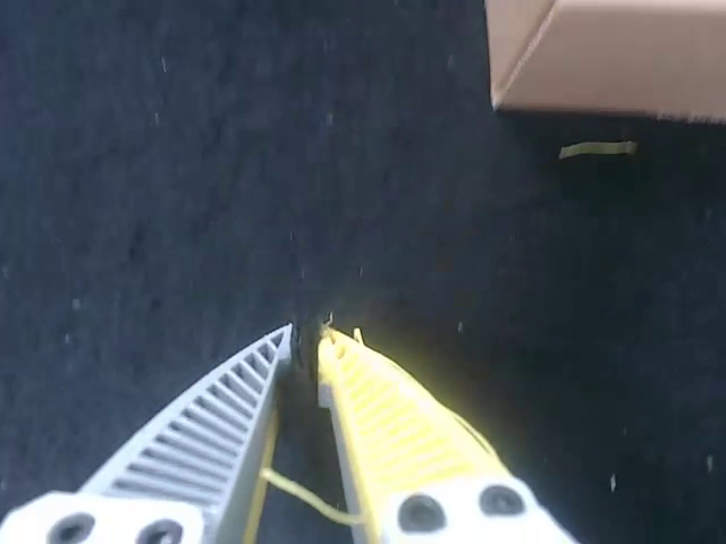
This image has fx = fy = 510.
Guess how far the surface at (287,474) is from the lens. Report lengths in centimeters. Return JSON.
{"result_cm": 13.7}
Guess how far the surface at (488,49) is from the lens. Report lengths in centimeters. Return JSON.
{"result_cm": 16.9}
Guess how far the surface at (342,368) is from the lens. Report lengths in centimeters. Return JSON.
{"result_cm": 11.5}
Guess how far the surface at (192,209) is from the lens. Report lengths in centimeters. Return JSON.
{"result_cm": 15.3}
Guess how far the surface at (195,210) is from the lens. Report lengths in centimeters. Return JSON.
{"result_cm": 15.3}
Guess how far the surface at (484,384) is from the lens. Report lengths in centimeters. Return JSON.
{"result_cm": 14.5}
